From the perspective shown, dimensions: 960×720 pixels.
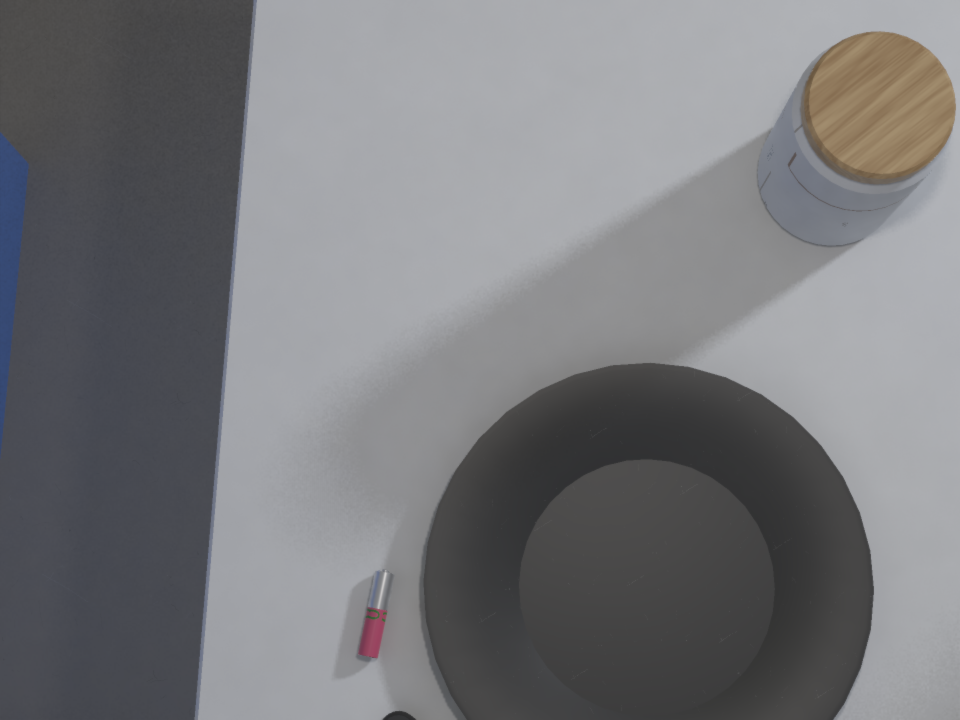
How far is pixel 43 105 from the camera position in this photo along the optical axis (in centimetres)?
178.8

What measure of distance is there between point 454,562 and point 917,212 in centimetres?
30.7

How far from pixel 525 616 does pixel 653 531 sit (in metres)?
0.079

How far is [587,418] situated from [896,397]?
0.535ft

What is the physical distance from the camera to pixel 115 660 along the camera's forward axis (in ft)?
5.654

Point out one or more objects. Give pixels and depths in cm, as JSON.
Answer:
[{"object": "jar", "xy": [856, 137], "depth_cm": 99.0}, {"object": "battery", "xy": [376, 613], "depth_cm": 109.8}]

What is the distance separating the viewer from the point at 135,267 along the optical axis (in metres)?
1.768

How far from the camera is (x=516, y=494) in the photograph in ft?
3.632

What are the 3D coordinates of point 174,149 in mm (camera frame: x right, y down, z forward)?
(-253, -174, 1783)

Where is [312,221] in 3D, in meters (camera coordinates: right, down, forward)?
(-0.089, -0.073, 1.137)

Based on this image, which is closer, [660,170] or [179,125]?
[660,170]

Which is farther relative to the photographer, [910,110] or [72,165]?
[72,165]

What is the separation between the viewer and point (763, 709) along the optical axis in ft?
3.579

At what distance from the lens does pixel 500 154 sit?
1.142 meters

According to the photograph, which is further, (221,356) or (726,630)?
(221,356)

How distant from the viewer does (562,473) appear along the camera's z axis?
1.112m

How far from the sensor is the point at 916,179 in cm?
100.7

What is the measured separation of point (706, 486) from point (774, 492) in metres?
0.035
